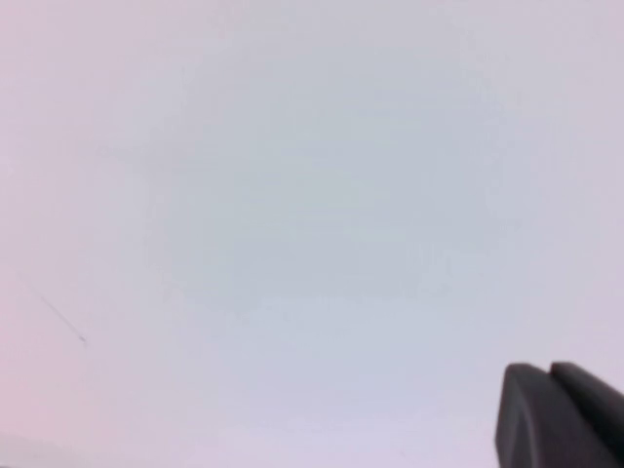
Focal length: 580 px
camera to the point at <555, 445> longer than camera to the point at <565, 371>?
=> nope
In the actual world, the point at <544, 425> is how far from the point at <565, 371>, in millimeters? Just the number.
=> 22
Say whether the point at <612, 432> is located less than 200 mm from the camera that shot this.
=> yep
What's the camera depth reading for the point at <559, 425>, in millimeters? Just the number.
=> 90
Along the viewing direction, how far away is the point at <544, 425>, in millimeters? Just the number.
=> 90
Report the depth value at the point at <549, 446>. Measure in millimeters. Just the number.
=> 85
